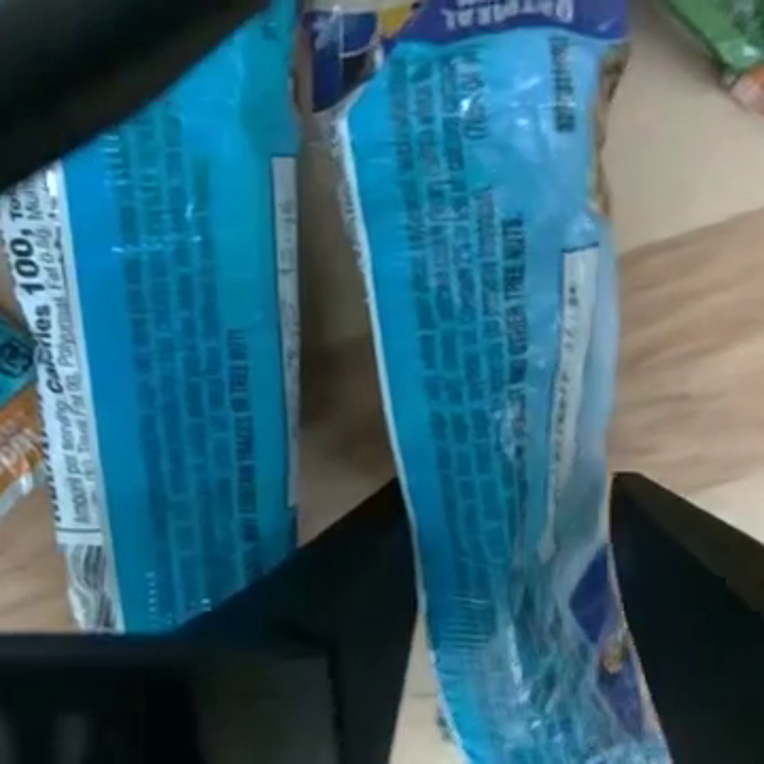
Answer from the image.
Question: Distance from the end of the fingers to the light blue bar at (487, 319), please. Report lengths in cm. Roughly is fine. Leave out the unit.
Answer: 4

